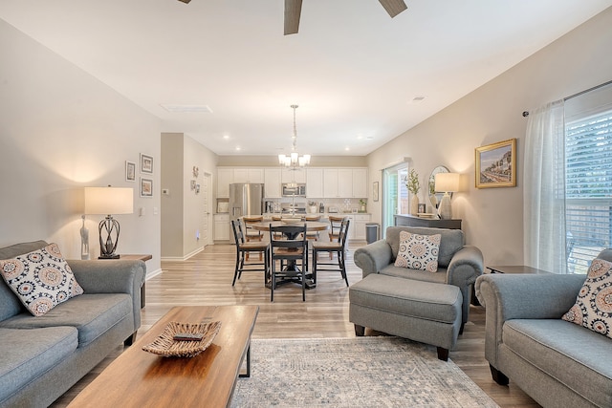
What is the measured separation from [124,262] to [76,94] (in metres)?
1.96

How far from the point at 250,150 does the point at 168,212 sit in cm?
299

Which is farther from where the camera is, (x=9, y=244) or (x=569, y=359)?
(x=9, y=244)

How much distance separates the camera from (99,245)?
3533mm

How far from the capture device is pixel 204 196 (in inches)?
304

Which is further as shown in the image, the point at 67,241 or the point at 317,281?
the point at 317,281

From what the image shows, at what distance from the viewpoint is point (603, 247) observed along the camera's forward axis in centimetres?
231

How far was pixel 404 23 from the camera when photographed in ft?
7.84

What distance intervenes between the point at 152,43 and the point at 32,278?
6.75 feet

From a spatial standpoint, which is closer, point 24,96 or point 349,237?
point 24,96

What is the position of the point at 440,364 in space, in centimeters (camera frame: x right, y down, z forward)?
(98, 117, 224)

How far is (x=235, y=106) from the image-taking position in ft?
14.6

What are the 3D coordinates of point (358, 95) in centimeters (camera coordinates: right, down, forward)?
(67, -141, 398)

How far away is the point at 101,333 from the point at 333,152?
7.35m

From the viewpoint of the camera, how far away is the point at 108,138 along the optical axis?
12.3 ft

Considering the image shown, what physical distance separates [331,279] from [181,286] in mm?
2161

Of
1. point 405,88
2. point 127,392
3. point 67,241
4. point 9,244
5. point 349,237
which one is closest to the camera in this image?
point 127,392

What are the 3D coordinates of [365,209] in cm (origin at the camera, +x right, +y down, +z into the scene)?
(178, 17, 921)

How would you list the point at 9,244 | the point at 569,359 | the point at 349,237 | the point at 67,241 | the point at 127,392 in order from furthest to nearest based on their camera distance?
the point at 349,237 > the point at 67,241 > the point at 9,244 > the point at 569,359 > the point at 127,392

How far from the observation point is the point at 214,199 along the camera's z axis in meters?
8.72

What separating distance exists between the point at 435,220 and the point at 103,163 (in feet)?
13.8

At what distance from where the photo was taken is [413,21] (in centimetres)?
236

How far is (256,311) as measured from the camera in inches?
82.8
